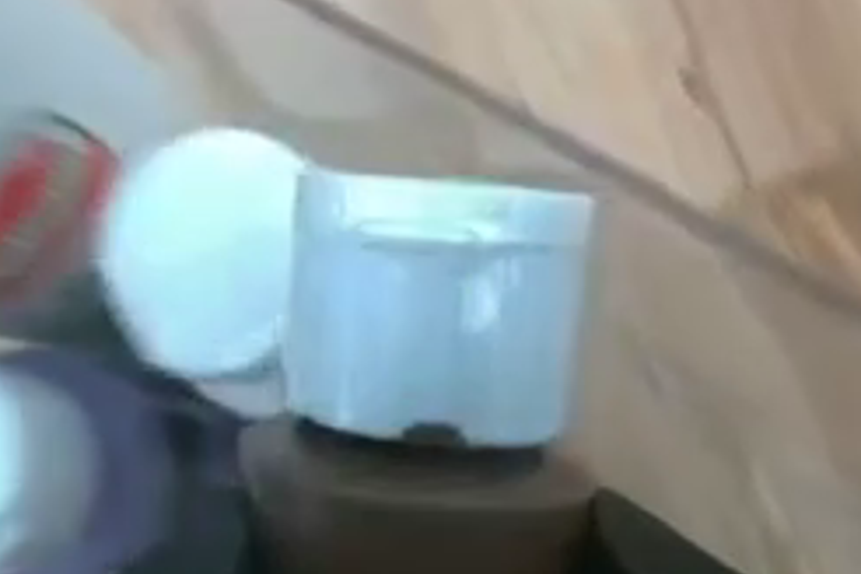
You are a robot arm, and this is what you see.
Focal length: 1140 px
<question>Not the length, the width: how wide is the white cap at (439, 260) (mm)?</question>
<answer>25 millimeters</answer>
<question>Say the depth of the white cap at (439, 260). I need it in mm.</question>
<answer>91 millimeters</answer>
